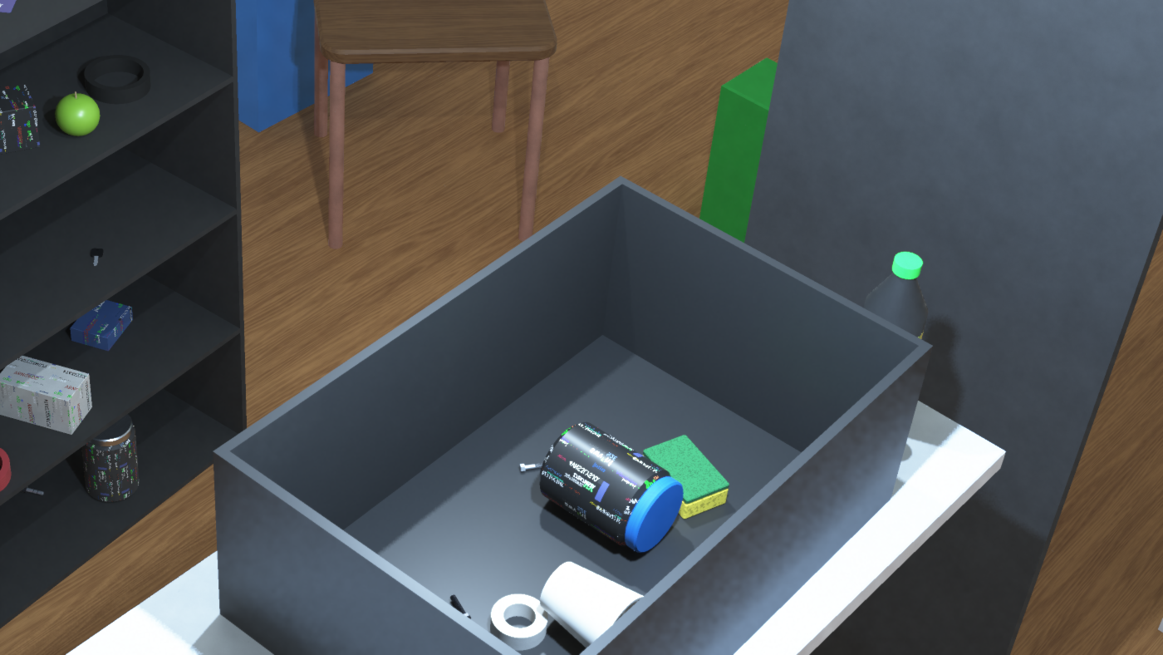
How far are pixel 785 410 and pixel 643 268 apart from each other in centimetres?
22.2

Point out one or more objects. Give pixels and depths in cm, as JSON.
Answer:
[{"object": "jar", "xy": [610, 487], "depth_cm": 196.0}]

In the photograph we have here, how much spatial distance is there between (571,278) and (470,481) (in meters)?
0.252

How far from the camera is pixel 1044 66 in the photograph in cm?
218.7

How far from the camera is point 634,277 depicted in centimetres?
217.9

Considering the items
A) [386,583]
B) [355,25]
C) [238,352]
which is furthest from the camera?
[355,25]

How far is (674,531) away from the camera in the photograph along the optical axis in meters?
2.032

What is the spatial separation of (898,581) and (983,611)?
135 mm

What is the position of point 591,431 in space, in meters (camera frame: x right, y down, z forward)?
(0.010, 0.107, 2.006)

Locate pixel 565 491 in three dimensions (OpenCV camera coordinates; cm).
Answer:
(-1.6, 16.7, 198.7)

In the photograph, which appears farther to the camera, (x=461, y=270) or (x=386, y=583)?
(x=461, y=270)

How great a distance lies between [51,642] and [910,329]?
5.192 feet

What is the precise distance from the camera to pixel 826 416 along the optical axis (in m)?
2.089

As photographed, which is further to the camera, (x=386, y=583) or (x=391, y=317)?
(x=391, y=317)

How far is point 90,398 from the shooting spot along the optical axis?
3.054m

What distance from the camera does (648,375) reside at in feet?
7.266

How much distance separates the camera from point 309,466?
1878 millimetres

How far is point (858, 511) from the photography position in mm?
2026
